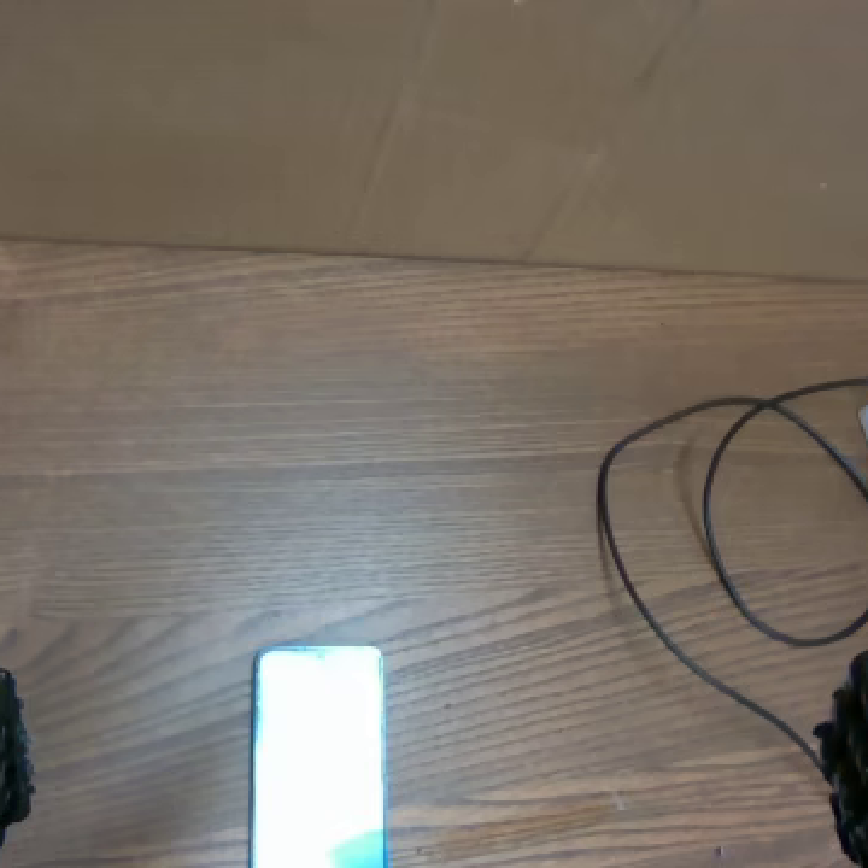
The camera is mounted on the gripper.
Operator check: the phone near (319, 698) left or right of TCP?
left

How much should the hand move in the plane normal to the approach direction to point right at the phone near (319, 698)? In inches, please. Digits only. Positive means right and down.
(-2.0, 10.6)

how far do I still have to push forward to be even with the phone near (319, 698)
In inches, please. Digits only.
10.8

